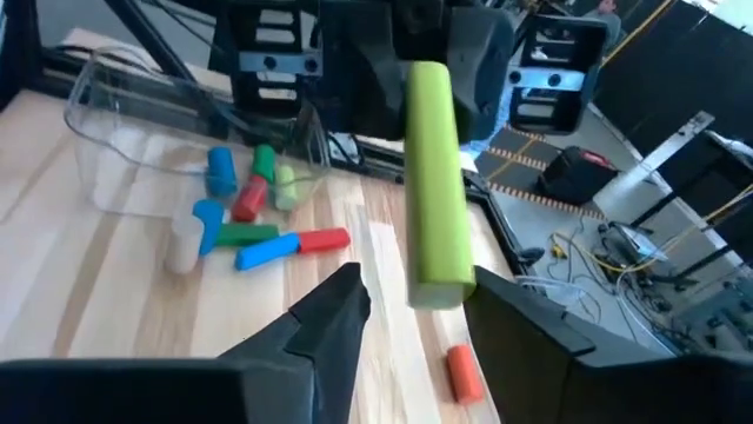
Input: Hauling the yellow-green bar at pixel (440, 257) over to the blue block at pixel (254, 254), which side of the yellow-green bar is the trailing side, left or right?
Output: right
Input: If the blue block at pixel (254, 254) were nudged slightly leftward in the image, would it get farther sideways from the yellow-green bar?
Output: yes
